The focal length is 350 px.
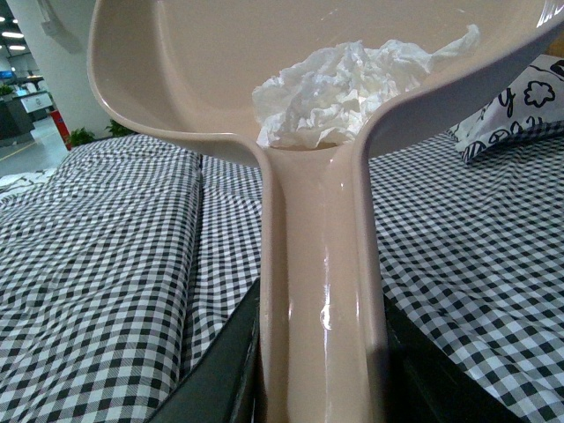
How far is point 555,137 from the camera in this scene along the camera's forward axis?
2.691 feet

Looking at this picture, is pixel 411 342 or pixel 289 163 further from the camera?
pixel 289 163

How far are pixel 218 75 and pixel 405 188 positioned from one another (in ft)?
2.089

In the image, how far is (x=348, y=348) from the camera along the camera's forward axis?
0.253ft

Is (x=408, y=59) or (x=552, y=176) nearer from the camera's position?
(x=408, y=59)

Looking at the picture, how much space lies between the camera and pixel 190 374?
6.5cm

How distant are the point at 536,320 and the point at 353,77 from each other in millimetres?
399

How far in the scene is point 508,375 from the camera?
342 millimetres

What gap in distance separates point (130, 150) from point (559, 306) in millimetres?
1240

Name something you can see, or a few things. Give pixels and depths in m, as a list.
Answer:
- beige-pink dustpan (195, 71): 0.209 m
- trash (339, 88): 0.142 m

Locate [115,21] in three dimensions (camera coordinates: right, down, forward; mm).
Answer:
(-95, -111, 199)

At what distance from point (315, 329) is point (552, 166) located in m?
0.840

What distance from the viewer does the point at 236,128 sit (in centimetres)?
18.4

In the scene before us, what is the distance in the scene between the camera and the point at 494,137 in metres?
0.757

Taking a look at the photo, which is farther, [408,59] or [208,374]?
[408,59]

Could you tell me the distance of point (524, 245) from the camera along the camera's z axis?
506 mm

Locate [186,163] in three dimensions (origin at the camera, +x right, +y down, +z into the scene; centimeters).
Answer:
(-28.2, -15.6, 104.0)

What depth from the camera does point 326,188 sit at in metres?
0.101
